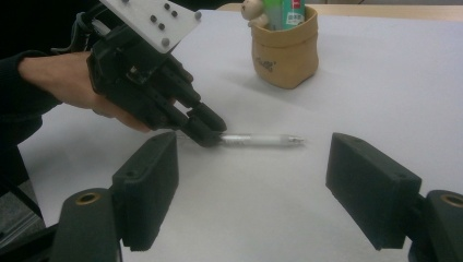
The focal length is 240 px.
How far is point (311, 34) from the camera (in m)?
0.257
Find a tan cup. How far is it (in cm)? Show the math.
Position in the image: (285, 57)
Edges: (253, 49), (316, 47)
Apparent size = sqrt((316 - 253)**2 + (49 - 47)**2) = 63 px
Physical size ~ 7.4 cm
Depth = focal length * physical size / apparent size = 240 * 7.4 / 63 = 28.2 cm
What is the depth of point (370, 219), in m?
0.076
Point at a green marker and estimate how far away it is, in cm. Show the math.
Position in the image: (292, 13)
Edges: (283, 14), (304, 14)
Apparent size = 304 - 283 = 21 px
Physical size ~ 2.3 cm
Depth = focal length * physical size / apparent size = 240 * 2.3 / 21 = 26.3 cm
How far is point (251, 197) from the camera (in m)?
0.207
